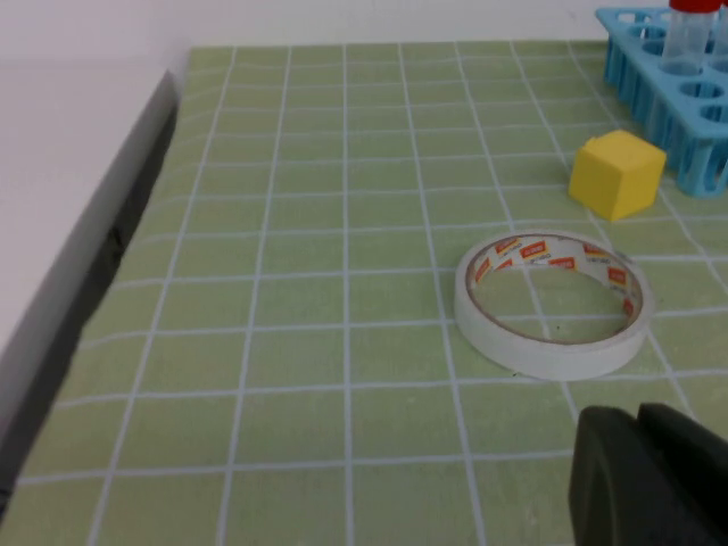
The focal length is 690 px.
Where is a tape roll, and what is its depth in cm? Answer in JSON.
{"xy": [544, 358], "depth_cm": 31.1}
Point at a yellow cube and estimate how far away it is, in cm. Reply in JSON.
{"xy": [618, 167], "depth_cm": 39.4}
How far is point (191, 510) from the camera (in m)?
0.27
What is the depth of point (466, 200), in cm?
43.8
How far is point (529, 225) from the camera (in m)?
0.41
